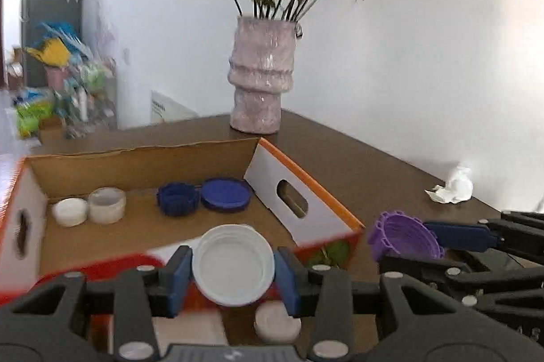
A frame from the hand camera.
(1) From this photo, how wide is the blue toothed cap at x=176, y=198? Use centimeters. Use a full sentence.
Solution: The span of the blue toothed cap at x=176, y=198 from edge to edge is 5.3 cm.
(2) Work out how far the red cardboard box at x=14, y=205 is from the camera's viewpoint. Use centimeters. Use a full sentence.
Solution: In camera coordinates, the red cardboard box at x=14, y=205 has a depth of 28.1 cm.
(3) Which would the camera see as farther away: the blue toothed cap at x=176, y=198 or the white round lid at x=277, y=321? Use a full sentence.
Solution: Seen from the camera, of the blue toothed cap at x=176, y=198 and the white round lid at x=277, y=321 the further one is the blue toothed cap.
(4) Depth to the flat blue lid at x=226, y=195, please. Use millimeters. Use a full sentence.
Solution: The range from the camera to the flat blue lid at x=226, y=195 is 437 mm.
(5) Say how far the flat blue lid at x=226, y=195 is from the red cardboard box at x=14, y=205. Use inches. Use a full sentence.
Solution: Taking depth into account, the flat blue lid at x=226, y=195 and the red cardboard box at x=14, y=205 are 10.3 in apart.
